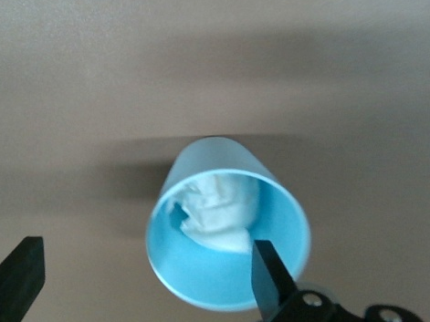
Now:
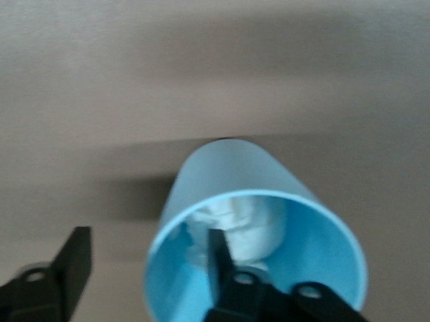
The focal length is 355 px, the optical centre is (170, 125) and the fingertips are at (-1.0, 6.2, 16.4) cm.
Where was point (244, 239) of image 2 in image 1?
[227, 213]
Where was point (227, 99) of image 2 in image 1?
[216, 104]
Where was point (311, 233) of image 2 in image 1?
[276, 210]
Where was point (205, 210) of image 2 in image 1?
[195, 191]
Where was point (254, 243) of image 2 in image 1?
[235, 216]
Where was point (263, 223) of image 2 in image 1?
[242, 202]
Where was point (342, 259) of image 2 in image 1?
[297, 228]
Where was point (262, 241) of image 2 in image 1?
[242, 215]
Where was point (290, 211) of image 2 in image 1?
[262, 192]
